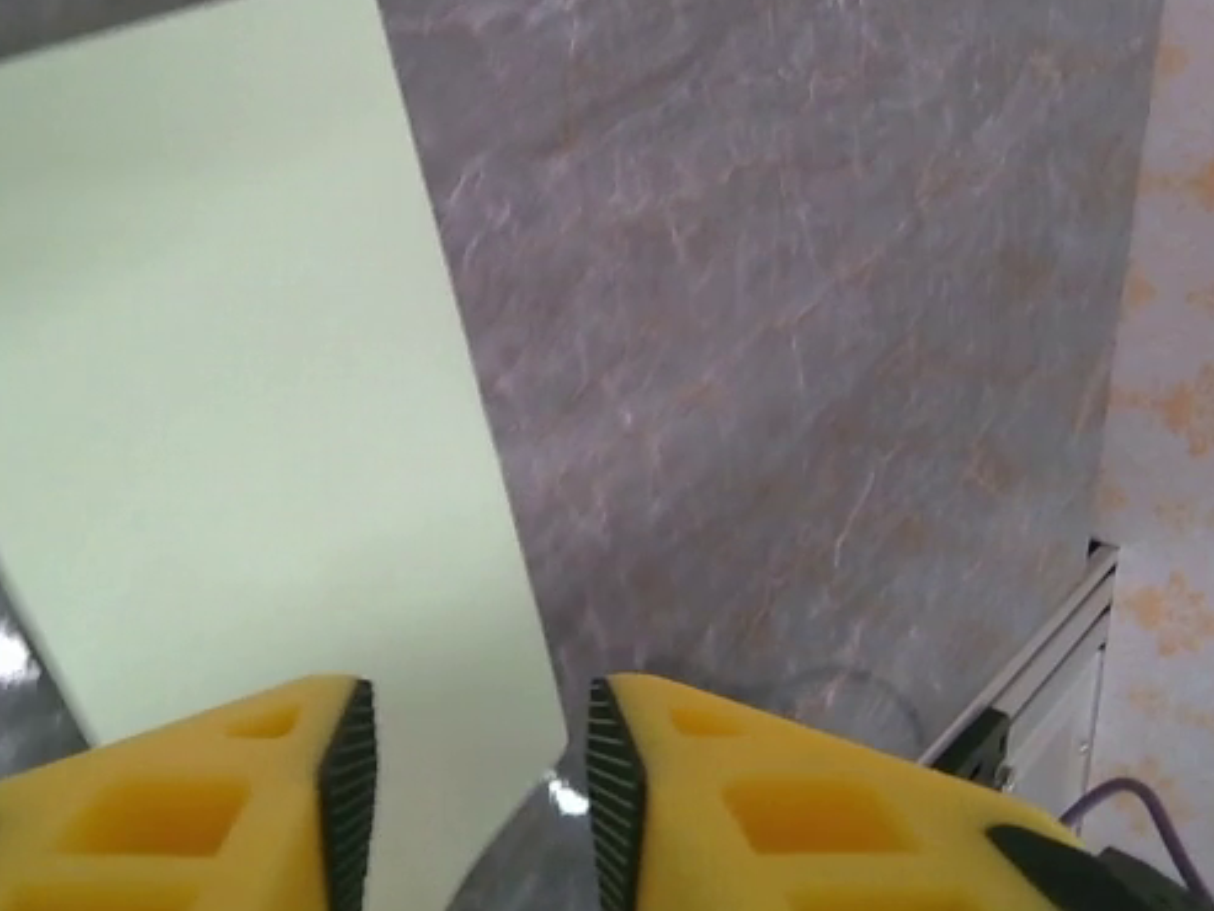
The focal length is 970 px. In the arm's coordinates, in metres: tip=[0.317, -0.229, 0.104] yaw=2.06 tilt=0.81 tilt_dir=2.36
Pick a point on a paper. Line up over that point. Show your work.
Paper: at (139, 257)
Where the gripper would land: (91, 485)
Error right in the image ≈ 0.012 m
Error up in the image ≈ 0.035 m
Image right, in the arm's axes = (cos(yaw), sin(yaw)) = (cos(2.06), sin(2.06)) = (-0.470, 0.883)
Image up, in the arm's axes = (-sin(yaw), cos(yaw)) = (-0.883, -0.470)
Move = error right * image right + error up * image up = 0.012 * (-0.470, 0.883) + 0.035 * (-0.883, -0.470) = (-0.037, -0.006) m
Target = tip + move = (0.317, -0.229) + (-0.037, -0.006) = (0.280, -0.235) m
Distance to move = sqrt((-0.037)^2 + (-0.006)^2) = 0.037 m
Already lined up (within 0.02 m)? 0.037 >= 0.02, so no
